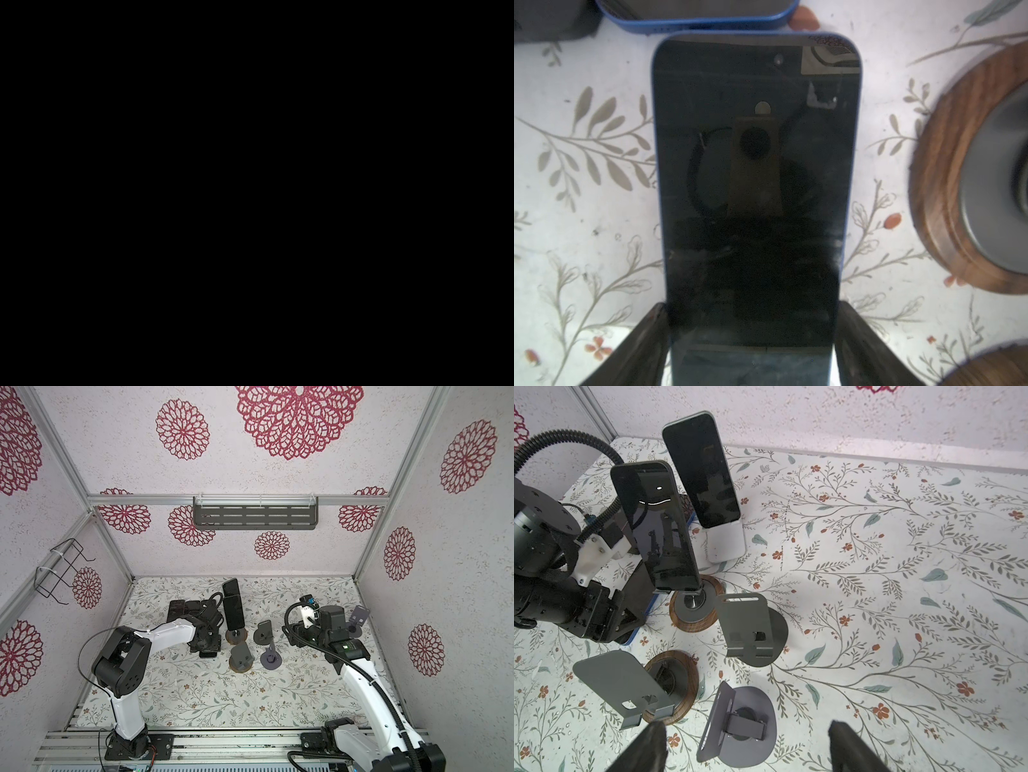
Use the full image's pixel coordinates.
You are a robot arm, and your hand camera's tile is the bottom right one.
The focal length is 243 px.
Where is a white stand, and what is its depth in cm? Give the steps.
Pixel: (726, 540)
Opposite edges: (706, 546), (744, 537)
Size in the image = √((744 - 706)² + (546 - 537)²) = 39 px
Actual size ≈ 6.9 cm
Distance = focal length · actual size / size in the image = 243 · 6.9 / 39 = 43.0 cm
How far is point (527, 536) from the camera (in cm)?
20.7
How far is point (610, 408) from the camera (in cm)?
67.7
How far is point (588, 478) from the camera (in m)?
0.642
